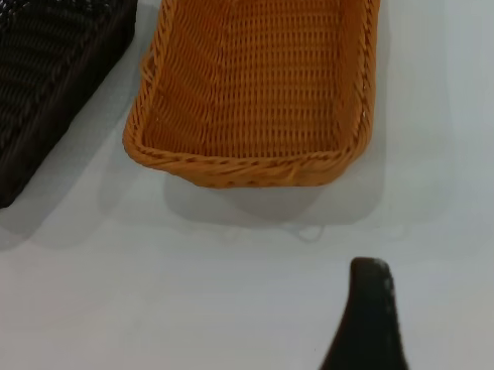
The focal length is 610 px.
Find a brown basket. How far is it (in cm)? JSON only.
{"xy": [257, 95], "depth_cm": 56.5}
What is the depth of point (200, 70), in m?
0.568
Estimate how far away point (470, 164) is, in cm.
50.8
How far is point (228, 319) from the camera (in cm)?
46.9
